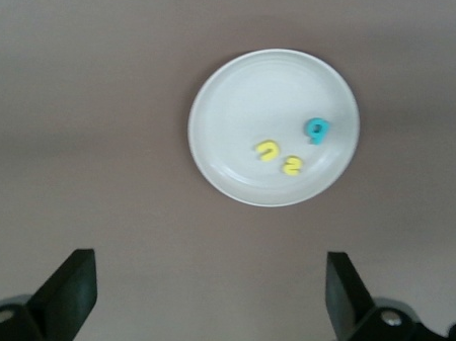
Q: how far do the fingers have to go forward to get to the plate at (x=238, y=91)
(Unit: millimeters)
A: 308
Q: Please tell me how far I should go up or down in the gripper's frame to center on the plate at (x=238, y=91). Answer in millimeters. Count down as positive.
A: -56
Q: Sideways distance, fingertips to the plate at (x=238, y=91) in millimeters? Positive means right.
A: +11
